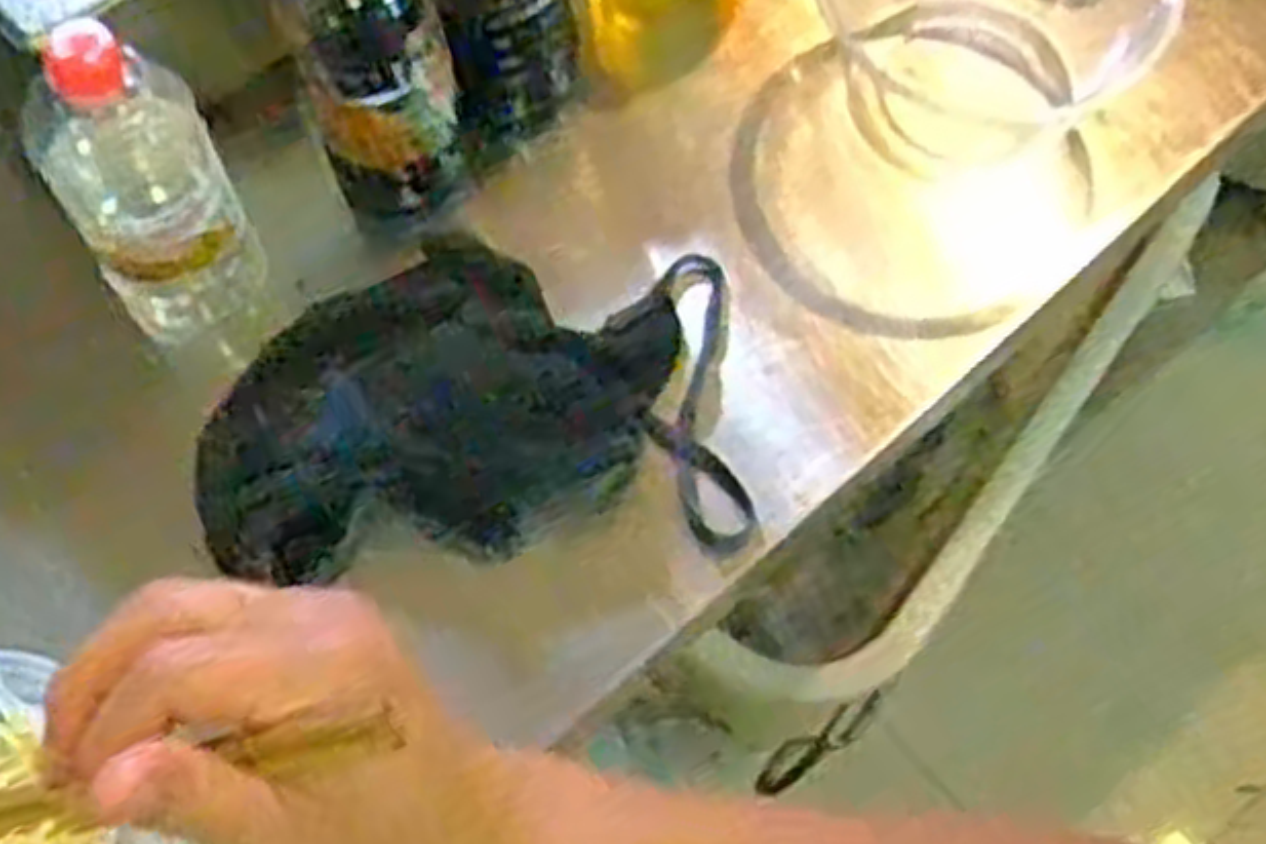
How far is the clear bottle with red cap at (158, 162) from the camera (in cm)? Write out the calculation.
Edges: (48, 35), (231, 328)
True size ≈ 15.4 cm
Size in pixels = sqrt((231 - 48)^2 + (328 - 35)^2) = 345 px
Focal length ≈ 1500 px
Distance = focal length * true size / size in pixels = 1500 * 15.4 / 345 = 67.0 cm
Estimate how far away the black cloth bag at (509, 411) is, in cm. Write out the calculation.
Edges: (203, 425), (707, 383)
True size ≈ 23.4 cm
Size in pixels = sqrt((707 - 203)^2 + (425 - 383)^2) = 506 px
Distance = focal length * true size / size in pixels = 1500 * 23.4 / 506 = 69.4 cm
